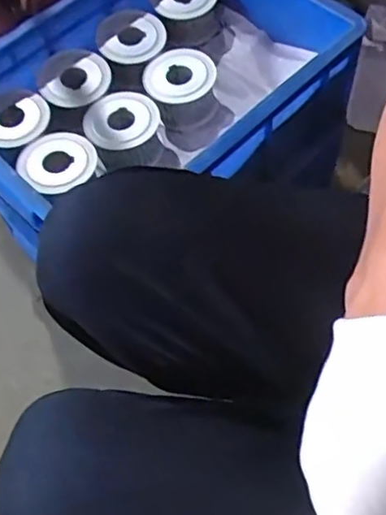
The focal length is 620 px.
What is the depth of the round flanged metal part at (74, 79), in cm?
73.9
